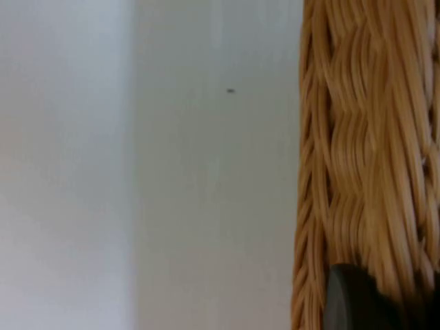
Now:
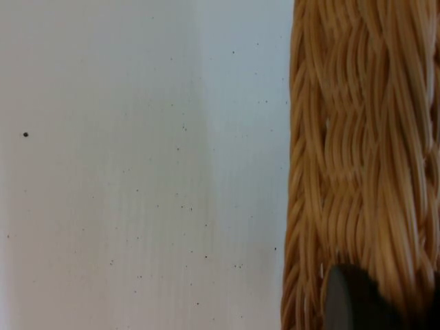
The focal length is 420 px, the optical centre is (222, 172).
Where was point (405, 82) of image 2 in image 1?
moved
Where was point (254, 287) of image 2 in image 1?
out of view
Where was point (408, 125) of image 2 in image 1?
moved
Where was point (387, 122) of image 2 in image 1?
moved
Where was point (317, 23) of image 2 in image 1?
moved
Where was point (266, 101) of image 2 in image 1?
out of view
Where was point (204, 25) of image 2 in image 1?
out of view
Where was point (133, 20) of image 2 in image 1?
out of view
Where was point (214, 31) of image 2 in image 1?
out of view
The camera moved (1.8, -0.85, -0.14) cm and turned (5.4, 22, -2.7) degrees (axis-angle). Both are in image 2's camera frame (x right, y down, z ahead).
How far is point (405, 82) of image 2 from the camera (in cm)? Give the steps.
Same point in image 1: it moved, so can't triangulate
Depth ≈ 9.3 cm
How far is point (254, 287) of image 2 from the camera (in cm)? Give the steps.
Same point in image 1: out of view, so can't triangulate
Depth ≈ 29.2 cm
